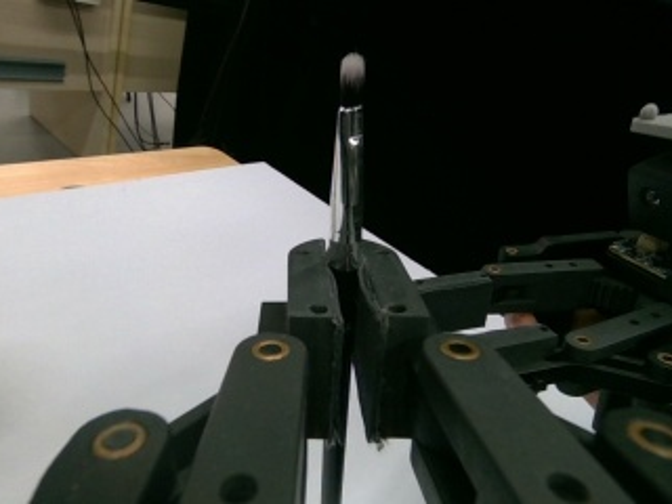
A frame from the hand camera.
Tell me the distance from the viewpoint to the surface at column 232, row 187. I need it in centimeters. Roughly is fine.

Around 54 centimeters.

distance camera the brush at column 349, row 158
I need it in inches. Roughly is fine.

Looks like 4 inches.

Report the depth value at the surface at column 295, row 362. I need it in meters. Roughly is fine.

Around 0.07 meters.

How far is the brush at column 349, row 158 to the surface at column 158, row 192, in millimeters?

It's about 424 millimeters.

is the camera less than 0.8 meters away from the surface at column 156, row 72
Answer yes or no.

no

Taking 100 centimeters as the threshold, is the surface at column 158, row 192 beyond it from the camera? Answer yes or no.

no

